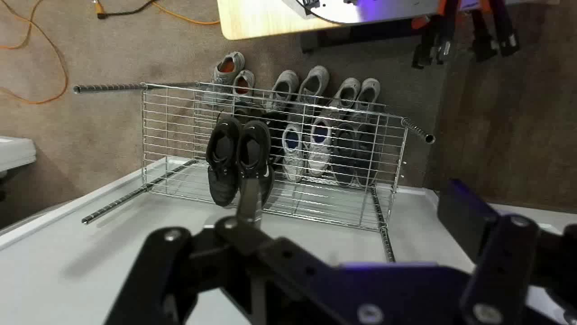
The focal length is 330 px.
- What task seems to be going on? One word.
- Organizing
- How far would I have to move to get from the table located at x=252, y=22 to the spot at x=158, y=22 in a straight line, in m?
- That's roughly 0.94 m.
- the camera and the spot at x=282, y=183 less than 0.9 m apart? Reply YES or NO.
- NO
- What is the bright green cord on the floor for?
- The cord is orange, not green.
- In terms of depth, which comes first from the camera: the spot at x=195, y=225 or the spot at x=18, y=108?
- Going with the spot at x=195, y=225.
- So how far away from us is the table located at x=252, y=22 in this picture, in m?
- Roughly 1.04 m.
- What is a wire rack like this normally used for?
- Storing things on its shelves
